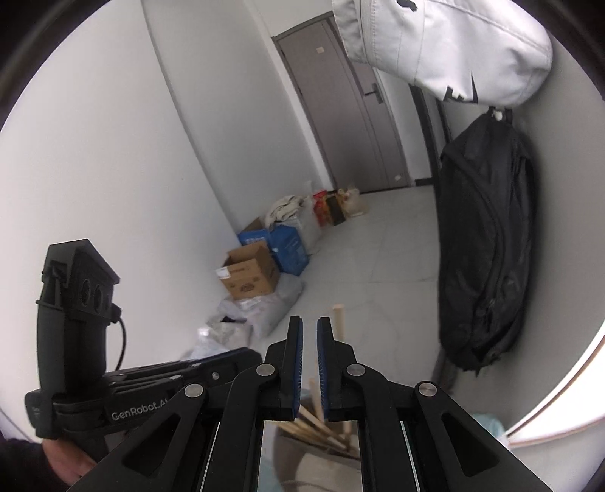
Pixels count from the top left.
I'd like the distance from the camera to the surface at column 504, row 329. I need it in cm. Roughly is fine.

27

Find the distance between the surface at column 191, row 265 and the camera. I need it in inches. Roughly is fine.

43

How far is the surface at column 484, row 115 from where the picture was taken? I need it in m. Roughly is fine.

0.22

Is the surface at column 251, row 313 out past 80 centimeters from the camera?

yes

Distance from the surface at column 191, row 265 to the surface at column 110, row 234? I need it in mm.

467

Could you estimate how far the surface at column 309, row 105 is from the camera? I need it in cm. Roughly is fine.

203

